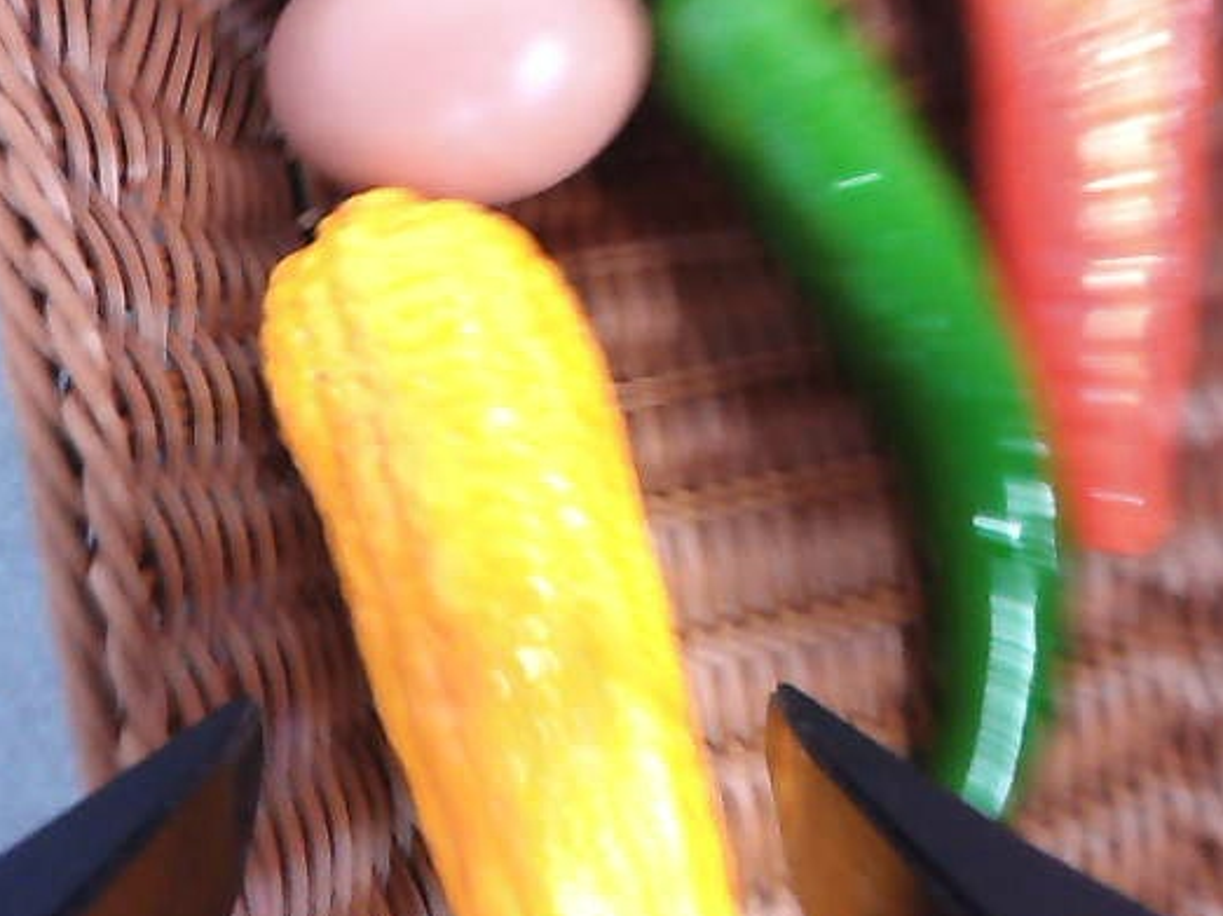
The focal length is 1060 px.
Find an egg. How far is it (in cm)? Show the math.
Location: (458, 55)
Edges: (273, 31), (647, 76)
Size in the image = sqrt((647 - 273)**2 + (76 - 31)**2) = 377 px
Real size ~ 6.0 cm
Depth = focal length * real size / size in the image = 1060 * 6.0 / 377 = 16.9 cm
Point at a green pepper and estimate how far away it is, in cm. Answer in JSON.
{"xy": [877, 301], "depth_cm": 16.8}
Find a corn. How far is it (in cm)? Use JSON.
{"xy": [502, 842], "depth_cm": 14.0}
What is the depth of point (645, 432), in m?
0.188
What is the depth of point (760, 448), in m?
0.187
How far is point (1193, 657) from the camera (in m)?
0.181
